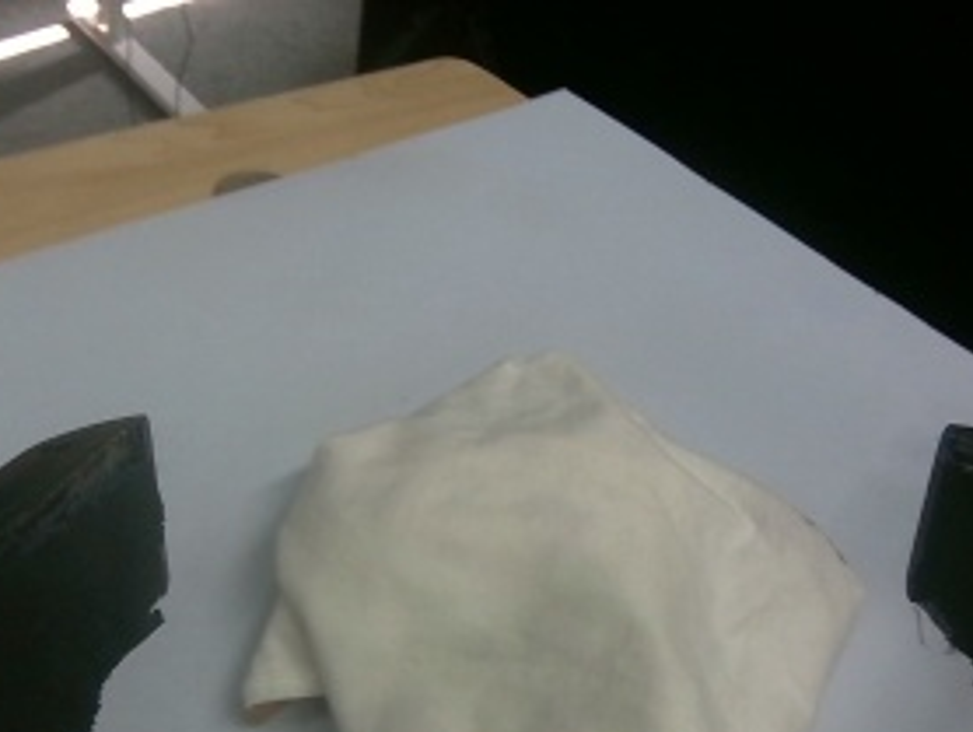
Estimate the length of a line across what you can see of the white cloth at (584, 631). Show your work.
Actual size ≈ 18.4 cm
Edges: (282, 536), (813, 703)
Size in the image = √((813 − 282)² + (703 − 536)²) = 557 px
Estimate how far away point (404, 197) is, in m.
0.403
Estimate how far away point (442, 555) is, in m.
0.221
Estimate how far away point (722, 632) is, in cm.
24.9
